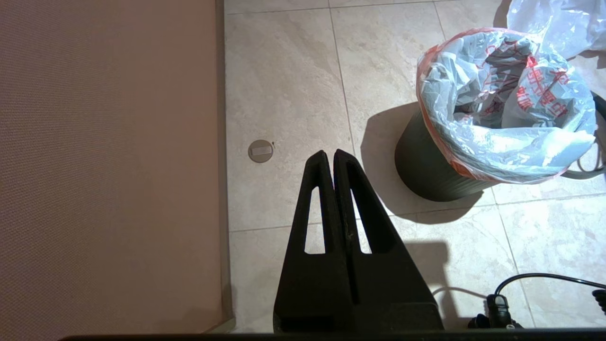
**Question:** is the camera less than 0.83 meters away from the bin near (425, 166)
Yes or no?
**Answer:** Yes.

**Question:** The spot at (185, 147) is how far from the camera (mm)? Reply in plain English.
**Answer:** The spot at (185, 147) is at a depth of 474 millimeters.

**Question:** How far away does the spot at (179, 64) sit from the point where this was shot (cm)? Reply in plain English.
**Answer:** The spot at (179, 64) is at a depth of 48.9 centimeters.

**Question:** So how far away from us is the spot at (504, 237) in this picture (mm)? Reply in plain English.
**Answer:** From the viewpoint of this photo, the spot at (504, 237) is 666 millimeters away.

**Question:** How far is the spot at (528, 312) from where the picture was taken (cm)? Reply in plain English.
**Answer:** The spot at (528, 312) appears at a camera distance of 61.5 centimeters.

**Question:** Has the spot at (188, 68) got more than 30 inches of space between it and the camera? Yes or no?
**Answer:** No.

